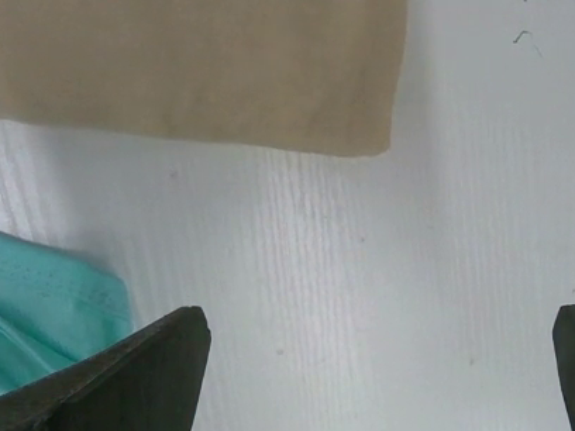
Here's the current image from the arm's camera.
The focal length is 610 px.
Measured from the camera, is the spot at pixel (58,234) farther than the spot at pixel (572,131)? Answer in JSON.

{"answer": false}

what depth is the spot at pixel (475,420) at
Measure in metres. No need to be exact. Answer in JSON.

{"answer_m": 0.30}

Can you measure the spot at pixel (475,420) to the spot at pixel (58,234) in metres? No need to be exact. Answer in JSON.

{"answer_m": 0.22}

